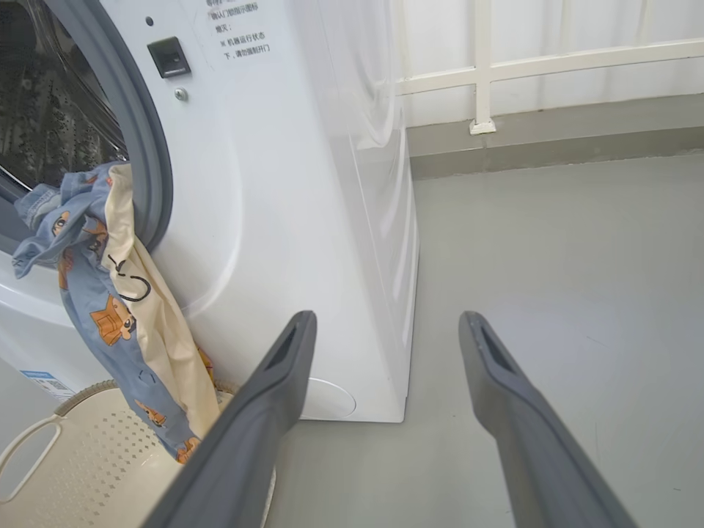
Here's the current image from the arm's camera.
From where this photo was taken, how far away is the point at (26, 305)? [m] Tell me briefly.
I'd estimate 0.421 m.
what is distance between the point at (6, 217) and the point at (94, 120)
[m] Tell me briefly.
Just about 0.216 m.
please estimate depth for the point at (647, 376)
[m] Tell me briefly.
The camera is 0.434 m from the point at (647, 376).
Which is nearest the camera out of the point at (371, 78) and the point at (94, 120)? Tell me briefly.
It's the point at (371, 78).
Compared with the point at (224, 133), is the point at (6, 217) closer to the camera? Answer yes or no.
No.
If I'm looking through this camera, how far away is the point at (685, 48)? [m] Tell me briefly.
Depth: 0.750 m.
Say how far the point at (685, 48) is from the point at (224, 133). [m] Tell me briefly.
About 1.063 m apart.
